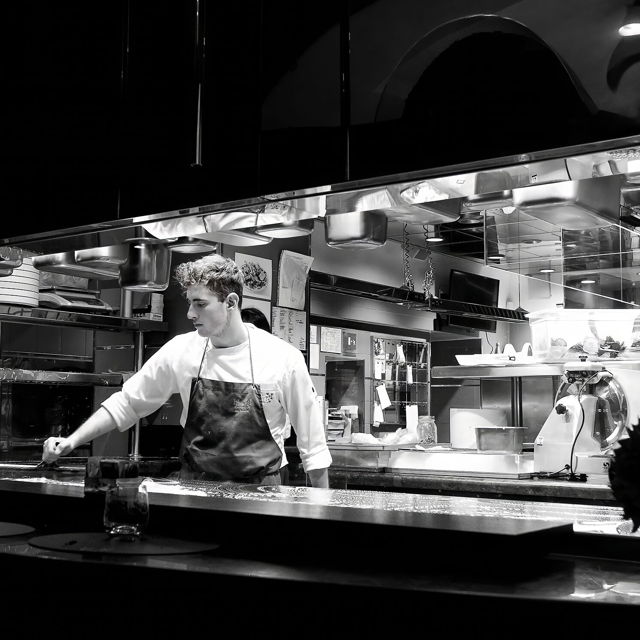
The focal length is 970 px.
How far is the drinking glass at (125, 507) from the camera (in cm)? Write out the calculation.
Edges: (125, 478), (125, 534)
Real span ≈ 11.0 cm
Span in pixels = 534 - 478 = 56 px
Depth = focal length × real span / span in pixels = 970 × 11.0 / 56 = 190.5 cm
